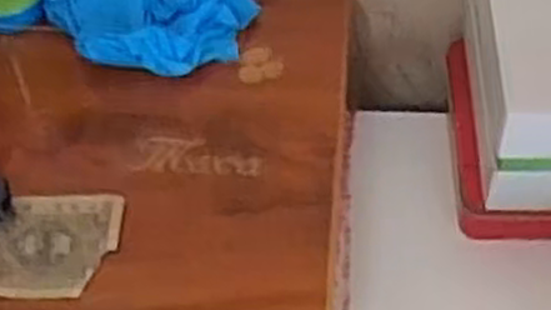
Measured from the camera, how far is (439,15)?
0.542 meters

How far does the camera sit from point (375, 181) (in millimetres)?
507

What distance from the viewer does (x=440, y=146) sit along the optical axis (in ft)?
1.703

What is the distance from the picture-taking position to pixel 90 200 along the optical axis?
0.428 meters

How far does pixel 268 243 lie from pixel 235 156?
4.9 centimetres

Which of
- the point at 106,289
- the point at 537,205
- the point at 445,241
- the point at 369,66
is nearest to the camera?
the point at 106,289

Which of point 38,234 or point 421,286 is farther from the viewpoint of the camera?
point 421,286

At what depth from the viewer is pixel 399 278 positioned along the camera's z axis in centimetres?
47.9

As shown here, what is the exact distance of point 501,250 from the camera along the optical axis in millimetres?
496

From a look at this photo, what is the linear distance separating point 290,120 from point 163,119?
0.060m

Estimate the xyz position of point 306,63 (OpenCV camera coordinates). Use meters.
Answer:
(0.015, -0.045, 0.477)

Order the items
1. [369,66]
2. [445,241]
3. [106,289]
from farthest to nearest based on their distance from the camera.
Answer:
1. [369,66]
2. [445,241]
3. [106,289]

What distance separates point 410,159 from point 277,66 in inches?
3.61

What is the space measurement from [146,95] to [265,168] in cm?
7.5

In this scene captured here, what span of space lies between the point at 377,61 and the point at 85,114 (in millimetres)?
187

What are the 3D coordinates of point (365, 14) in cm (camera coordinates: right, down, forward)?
(5.1, -8.0, 54.7)

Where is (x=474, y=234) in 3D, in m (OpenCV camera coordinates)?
(0.102, 0.041, 0.493)

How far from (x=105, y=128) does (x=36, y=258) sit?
7.4 cm

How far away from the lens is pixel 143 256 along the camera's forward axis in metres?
0.411

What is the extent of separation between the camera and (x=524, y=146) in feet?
1.369

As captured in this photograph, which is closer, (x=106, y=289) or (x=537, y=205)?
(x=106, y=289)

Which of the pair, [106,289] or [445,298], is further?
[445,298]

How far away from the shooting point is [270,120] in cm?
45.5
